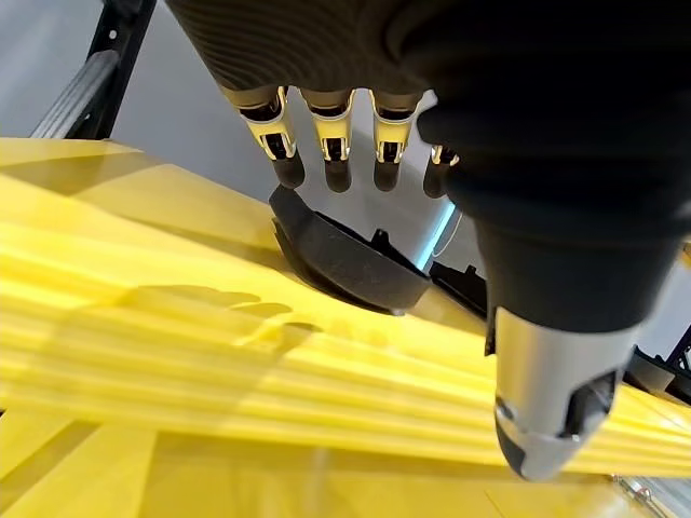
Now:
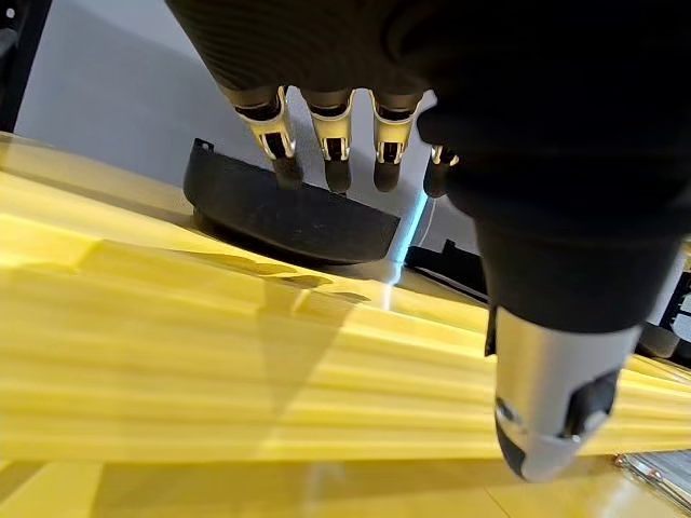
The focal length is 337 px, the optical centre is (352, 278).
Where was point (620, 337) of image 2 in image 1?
on the gripper
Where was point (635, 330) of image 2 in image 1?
on the gripper
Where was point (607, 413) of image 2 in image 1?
on the gripper
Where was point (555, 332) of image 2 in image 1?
on the gripper
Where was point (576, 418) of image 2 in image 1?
on the gripper
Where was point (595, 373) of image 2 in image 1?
on the gripper
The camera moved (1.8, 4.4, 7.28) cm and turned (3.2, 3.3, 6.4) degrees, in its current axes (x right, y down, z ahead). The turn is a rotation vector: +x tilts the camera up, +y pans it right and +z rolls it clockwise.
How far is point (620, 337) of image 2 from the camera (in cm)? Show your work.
Match in image 1: it moves with the camera, so can't triangulate
Depth ≈ 6.3 cm
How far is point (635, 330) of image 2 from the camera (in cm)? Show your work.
Match in image 1: it moves with the camera, so can't triangulate
Depth ≈ 6.4 cm
